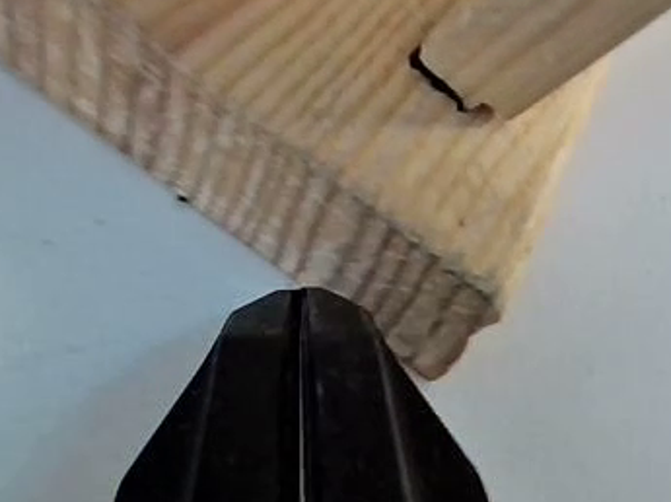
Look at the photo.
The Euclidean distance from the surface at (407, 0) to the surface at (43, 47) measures 71 mm.
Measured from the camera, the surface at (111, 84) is 98 mm away.
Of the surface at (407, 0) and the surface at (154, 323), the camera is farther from the surface at (407, 0).
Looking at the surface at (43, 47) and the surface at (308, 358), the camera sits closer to the surface at (308, 358).
